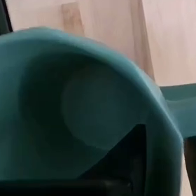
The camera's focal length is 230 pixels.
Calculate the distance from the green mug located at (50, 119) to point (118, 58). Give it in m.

0.094 metres

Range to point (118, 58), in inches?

2.7 inches

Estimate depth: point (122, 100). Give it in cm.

14.6 centimetres

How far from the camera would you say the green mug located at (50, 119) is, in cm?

15.1 centimetres

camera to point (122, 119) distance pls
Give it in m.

0.149 metres

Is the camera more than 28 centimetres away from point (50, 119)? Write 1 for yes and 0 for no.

0

